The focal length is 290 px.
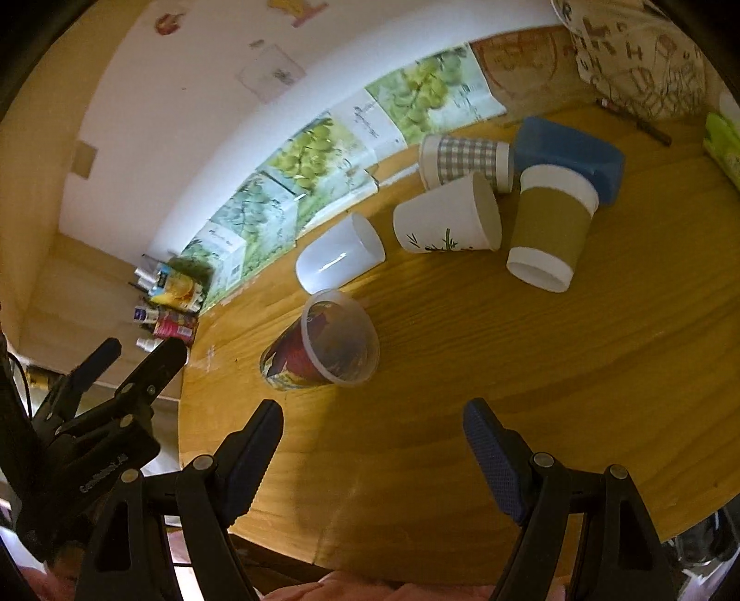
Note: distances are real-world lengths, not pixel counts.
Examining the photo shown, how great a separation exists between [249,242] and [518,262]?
19.52 inches

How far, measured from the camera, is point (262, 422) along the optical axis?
0.308ft

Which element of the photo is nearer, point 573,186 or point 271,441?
point 271,441

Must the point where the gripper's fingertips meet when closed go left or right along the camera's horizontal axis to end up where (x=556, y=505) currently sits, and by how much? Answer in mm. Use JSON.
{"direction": "right", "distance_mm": 46}

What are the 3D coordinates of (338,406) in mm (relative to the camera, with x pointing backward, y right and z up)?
(-285, -37, -82)

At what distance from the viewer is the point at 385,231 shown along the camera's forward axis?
0.318 meters

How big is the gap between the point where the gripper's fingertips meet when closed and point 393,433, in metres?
0.130

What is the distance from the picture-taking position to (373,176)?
1.183 feet

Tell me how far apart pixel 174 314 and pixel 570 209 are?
27.18 inches

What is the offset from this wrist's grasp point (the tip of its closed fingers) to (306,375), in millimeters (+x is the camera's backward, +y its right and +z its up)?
(-109, -60, -5)

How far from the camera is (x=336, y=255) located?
0.923 feet

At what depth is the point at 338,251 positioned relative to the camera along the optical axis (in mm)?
280

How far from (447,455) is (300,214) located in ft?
1.326

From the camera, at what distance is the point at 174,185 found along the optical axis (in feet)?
1.161

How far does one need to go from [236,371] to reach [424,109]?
1.598ft

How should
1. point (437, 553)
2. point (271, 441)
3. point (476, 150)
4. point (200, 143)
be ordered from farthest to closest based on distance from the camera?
point (200, 143) → point (476, 150) → point (437, 553) → point (271, 441)

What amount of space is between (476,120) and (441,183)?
160 millimetres

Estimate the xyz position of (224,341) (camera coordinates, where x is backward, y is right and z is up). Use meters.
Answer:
(-0.462, -0.270, -0.027)

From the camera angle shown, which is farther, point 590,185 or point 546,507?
point 590,185

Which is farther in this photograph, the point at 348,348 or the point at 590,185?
the point at 348,348

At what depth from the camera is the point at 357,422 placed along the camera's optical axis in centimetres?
26.7

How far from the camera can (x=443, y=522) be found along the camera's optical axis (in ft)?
0.633

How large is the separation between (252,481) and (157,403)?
2.162 feet

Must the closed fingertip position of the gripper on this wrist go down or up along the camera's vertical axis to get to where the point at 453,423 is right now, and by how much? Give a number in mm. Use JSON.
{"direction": "down", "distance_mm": 42}

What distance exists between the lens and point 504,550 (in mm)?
157

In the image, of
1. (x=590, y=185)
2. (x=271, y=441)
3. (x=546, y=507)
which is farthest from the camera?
(x=590, y=185)

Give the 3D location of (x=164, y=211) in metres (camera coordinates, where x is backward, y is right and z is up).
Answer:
(-0.397, -0.395, 0.216)
